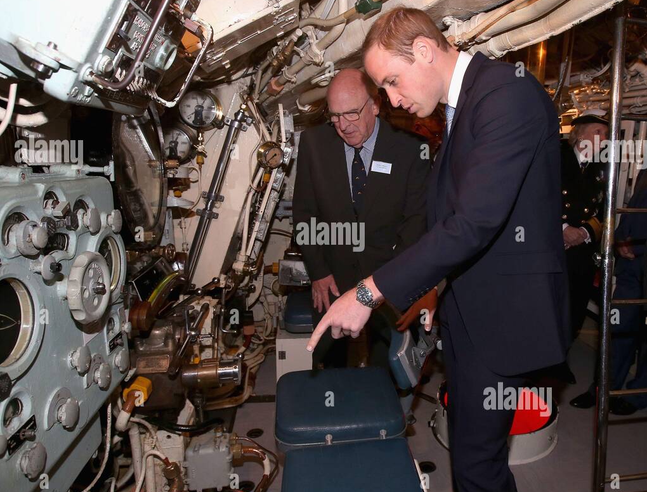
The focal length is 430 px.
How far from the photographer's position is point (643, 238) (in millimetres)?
3546

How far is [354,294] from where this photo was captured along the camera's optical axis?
1447mm

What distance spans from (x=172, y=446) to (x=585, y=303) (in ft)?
12.2

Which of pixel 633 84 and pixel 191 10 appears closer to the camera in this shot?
pixel 191 10

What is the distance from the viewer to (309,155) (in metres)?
3.23

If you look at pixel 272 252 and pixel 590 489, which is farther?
pixel 272 252

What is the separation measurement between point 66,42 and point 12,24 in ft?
0.38

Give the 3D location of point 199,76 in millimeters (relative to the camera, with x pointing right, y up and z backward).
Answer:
(-706, 965, -2501)

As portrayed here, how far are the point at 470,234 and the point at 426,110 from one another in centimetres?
62

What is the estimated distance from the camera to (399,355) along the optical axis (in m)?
1.98

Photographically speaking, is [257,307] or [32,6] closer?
[32,6]

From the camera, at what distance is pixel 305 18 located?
2.42 m

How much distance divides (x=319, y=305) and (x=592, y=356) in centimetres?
316

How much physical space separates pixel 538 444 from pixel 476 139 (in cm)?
244

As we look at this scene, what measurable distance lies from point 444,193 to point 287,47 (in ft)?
5.05

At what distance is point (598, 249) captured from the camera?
385 cm

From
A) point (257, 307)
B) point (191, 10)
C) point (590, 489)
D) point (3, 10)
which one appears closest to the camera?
point (3, 10)

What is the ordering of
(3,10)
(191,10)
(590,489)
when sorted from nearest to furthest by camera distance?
(3,10)
(191,10)
(590,489)

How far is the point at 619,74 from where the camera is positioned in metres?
1.94

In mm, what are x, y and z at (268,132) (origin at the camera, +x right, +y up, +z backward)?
(-428, 889, -3412)

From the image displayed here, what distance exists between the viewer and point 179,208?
3.17 m

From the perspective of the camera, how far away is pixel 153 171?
2205 millimetres

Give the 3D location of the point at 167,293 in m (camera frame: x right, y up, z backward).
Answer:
(-0.82, -0.25, -2.27)
